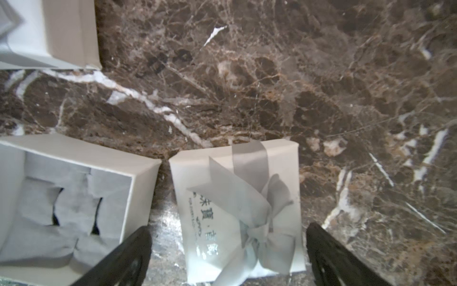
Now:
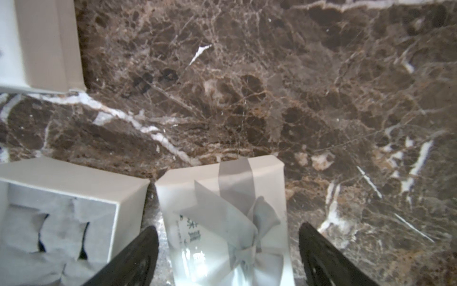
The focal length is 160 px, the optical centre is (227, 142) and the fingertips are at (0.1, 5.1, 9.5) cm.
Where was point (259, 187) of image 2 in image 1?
[273, 166]
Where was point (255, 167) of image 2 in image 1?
[270, 147]
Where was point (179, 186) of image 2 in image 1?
[194, 163]
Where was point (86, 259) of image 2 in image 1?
[98, 234]
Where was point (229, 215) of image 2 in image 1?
[243, 193]
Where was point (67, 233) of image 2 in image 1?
[80, 207]
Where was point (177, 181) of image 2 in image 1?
[191, 158]
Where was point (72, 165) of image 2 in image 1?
[85, 143]
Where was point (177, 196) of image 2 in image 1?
[191, 173]
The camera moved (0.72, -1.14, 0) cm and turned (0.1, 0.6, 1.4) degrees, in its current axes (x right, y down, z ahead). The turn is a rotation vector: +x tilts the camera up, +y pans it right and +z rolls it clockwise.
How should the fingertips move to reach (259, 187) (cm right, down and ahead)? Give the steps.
Match in image 1: (273, 166)
Lens distortion: small
Corrected for the turn = (273, 166) rotated by (-0.1, -0.6, -1.4) degrees = (272, 165)
Parallax in y = 165 − 187 = -22 px
Pixels from centre = 165 − 142 = 23 px
Depth = (focal length × move down − pixels from centre × move ahead) ÷ parallax = (160 × (-1.14) − 23 × 0) ÷ (-22) = (-182.4 − 0) ÷ (-22) = -182.4 ÷ (-22) = 8.3 cm
Right of the camera = (x − centre x) × depth ÷ focal length = (259 − 227) × 8.3 ÷ 160 = 1.7 cm
Down from the camera = (y − centre y) × depth ÷ focal length = (187 − 142) × 8.3 ÷ 160 = 2.3 cm
From the fingertips = (right, down, depth) − fingertips = (1.7, 2.3, 8.3) − (0.1, 5.1, 9.5) = (1.6, -2.8, -1.2) cm
Is that point where the fingertips would close? no
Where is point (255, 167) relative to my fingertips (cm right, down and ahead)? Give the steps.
Match in image 1: (270, 147)
Lens distortion: small
Corrected for the turn = (270, 147) rotated by (-0.1, -0.6, -1.4) degrees = (268, 146)
Parallax in y = 146 − 167 = -21 px
Pixels from centre = 146 − 142 = 4 px
Depth = (focal length × move down − pixels from centre × move ahead) ÷ parallax = (160 × (-1.14) − 4 × 0) ÷ (-21) = (-182.4 − 0) ÷ (-21) = -182.4 ÷ (-21) = 8.7 cm
Right of the camera = (x − centre x) × depth ÷ focal length = (255 − 227) × 8.7 ÷ 160 = 1.5 cm
Down from the camera = (y − centre y) × depth ÷ focal length = (167 − 142) × 8.7 ÷ 160 = 1.4 cm
From the fingertips = (right, down, depth) − fingertips = (1.5, 1.4, 8.7) − (0.1, 5.1, 9.5) = (1.4, -3.7, -0.8) cm
Is that point where the fingertips would close? no
